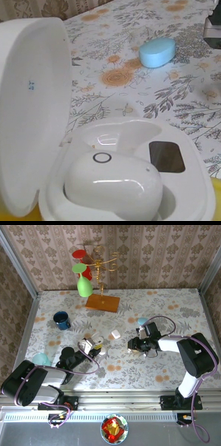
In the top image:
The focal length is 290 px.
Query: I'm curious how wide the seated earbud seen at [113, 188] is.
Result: 1.2 cm.
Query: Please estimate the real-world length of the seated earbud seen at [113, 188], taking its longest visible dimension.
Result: 2.1 cm.
